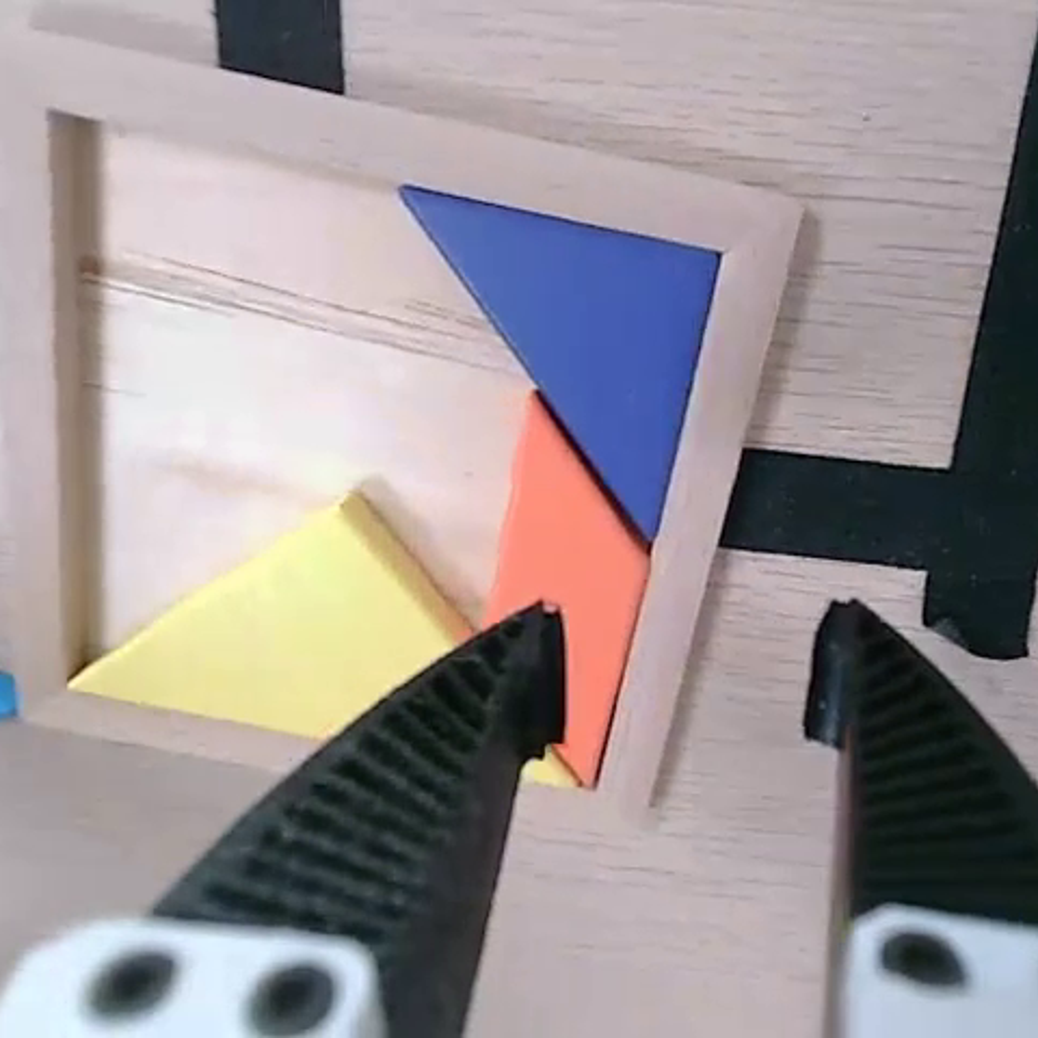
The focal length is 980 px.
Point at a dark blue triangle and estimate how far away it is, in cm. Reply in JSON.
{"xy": [584, 325], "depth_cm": 15.4}
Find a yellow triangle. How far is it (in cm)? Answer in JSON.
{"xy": [295, 626], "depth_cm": 17.5}
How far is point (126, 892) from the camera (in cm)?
21.3
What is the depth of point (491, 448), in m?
0.17
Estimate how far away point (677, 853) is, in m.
0.20
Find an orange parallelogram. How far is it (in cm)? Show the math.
Position in the image: (571, 576)
Edge pixels: (494, 580), (638, 609)
Size in pixels = √((638 - 494)² + (609 - 580)²) = 147 px
Real size ≈ 2.6 cm
Distance = focal length · real size / size in pixels = 980 · 2.6 / 147 = 17.3 cm
